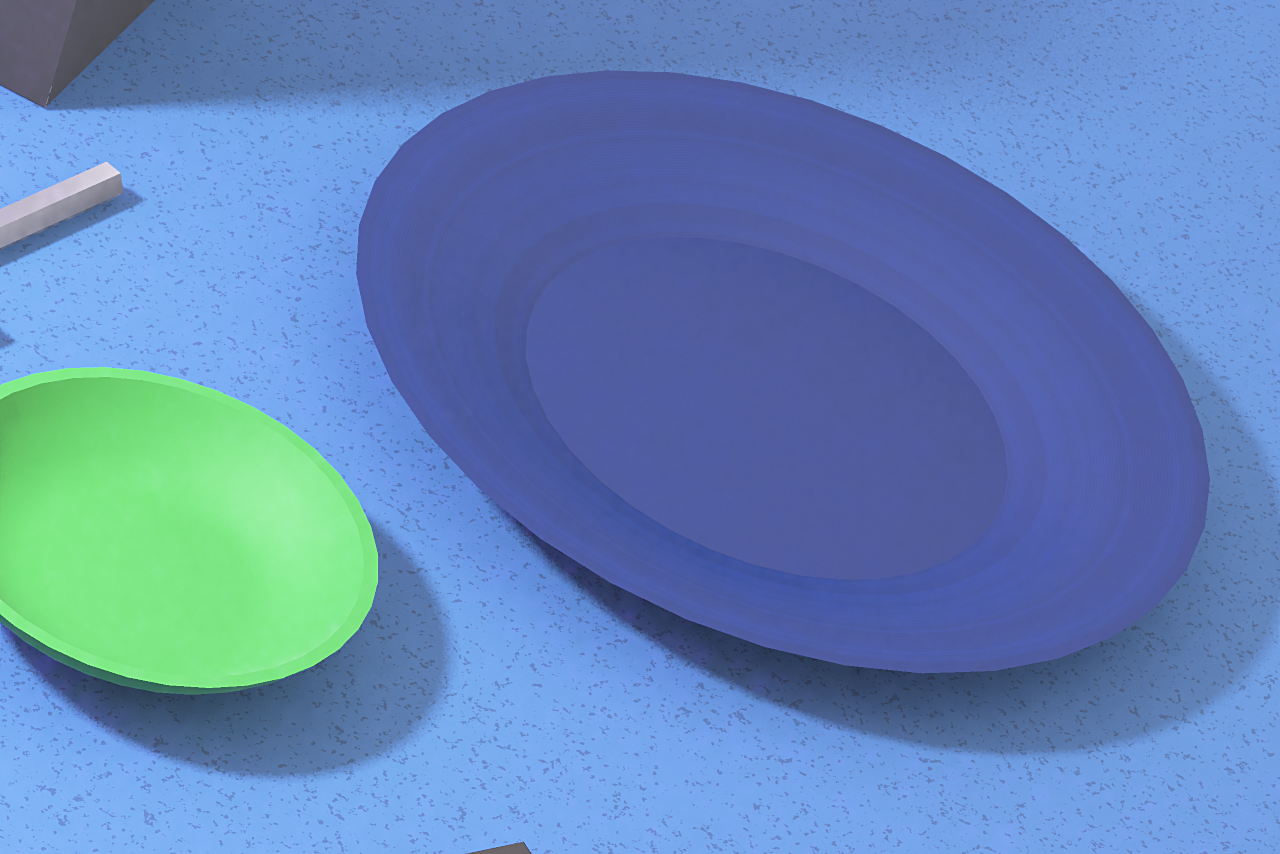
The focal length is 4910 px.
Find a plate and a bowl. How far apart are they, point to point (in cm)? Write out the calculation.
Plate: at (782, 371), depth ≈ 109.0 cm
Bowl: at (172, 534), depth ≈ 98.7 cm
Offset across the image ≈ 13.0 cm
Depth offset = 109.0 - 98.7 = 10.3 cm
Distance = √(offset across the image² + depth offset²) = √(13.0² + 10.3²) = 16.6 cm
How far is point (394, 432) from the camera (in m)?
1.04
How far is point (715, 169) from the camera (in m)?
1.13
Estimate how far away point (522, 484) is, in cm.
101.5
